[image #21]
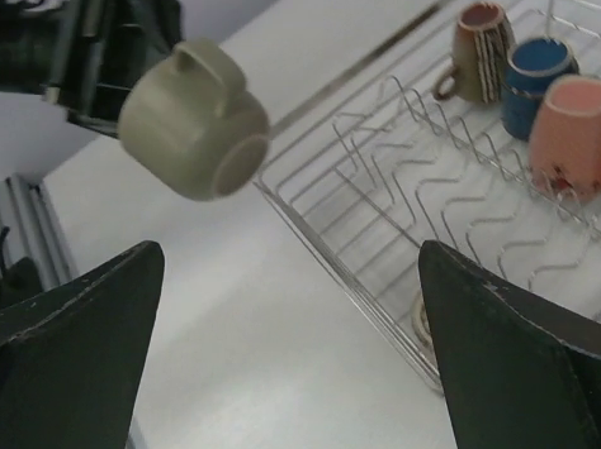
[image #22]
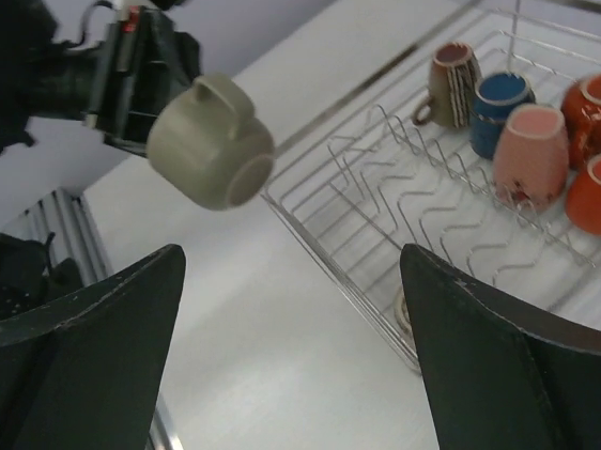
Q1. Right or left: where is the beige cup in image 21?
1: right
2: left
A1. 2

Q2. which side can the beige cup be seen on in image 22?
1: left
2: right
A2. 1

